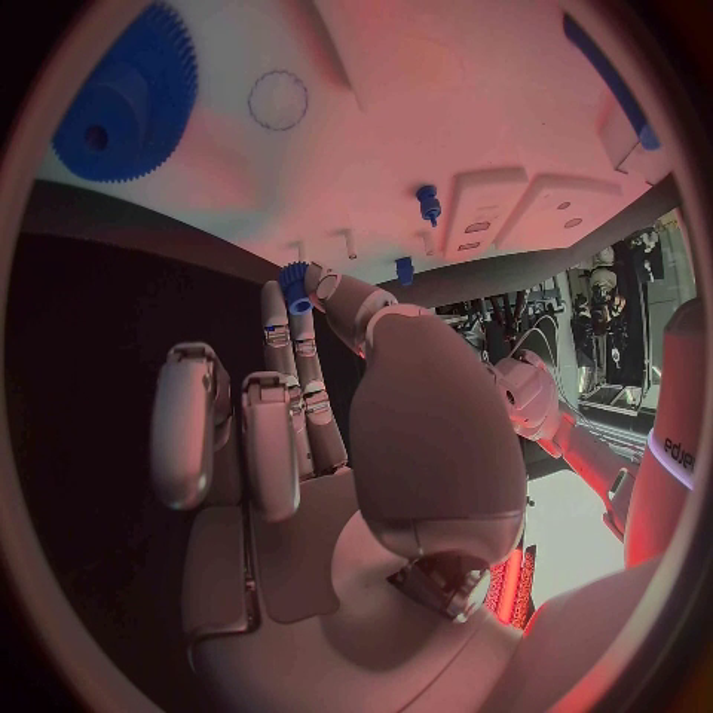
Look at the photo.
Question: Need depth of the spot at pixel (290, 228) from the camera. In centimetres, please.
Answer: 13.1cm.

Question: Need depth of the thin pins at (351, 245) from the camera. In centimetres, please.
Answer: 15.3cm.

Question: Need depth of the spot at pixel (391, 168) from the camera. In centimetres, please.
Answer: 9.4cm.

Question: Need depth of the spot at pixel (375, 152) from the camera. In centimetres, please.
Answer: 8.2cm.

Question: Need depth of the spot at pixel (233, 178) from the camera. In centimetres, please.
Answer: 7.7cm.

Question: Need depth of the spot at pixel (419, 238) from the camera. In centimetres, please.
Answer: 17.6cm.

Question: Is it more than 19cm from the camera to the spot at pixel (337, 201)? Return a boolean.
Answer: False

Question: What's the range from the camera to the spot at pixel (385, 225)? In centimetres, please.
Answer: 15.0cm.

